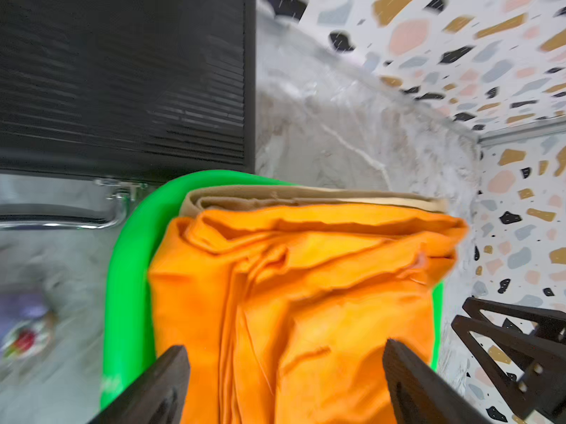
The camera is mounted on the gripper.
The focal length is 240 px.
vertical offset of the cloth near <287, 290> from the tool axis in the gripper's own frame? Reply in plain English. Move the gripper 2.6 cm down.
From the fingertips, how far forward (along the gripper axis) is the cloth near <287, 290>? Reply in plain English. Estimated 5.8 cm.
